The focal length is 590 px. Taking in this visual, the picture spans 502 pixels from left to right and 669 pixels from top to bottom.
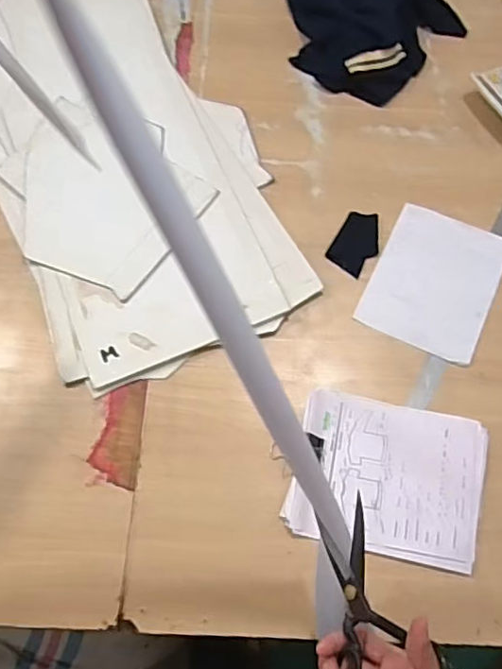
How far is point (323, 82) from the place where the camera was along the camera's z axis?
2.975 feet

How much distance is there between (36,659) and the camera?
1.170m

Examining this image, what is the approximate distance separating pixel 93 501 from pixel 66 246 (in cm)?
33.4

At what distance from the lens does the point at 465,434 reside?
70.5 cm

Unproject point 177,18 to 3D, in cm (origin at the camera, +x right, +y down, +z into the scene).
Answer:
(-11.6, -50.1, 94.8)

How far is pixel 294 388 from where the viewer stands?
2.419 feet

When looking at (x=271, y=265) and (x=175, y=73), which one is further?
(x=175, y=73)

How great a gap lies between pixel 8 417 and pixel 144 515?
22.3cm

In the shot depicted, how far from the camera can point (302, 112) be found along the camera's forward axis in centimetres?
89.0

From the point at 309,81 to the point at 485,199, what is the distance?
32.2 cm

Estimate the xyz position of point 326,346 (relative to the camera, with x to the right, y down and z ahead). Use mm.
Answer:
(99, 15, 766)

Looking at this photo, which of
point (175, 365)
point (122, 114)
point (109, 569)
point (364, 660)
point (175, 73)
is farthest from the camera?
point (175, 73)

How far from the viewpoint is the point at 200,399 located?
2.420ft

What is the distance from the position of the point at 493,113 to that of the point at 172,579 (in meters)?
0.791

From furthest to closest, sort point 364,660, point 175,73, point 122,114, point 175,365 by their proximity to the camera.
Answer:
point 175,73, point 175,365, point 364,660, point 122,114

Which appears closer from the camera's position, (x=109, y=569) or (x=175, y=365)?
(x=109, y=569)

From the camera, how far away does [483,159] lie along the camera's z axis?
2.880 ft

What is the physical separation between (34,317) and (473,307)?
1.916ft

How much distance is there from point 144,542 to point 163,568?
0.035 metres

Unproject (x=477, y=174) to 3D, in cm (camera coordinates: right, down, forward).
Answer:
(33.8, -23.9, 86.6)

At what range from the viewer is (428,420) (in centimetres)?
71.2

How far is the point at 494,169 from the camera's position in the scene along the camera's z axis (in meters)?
0.870

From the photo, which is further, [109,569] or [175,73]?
[175,73]
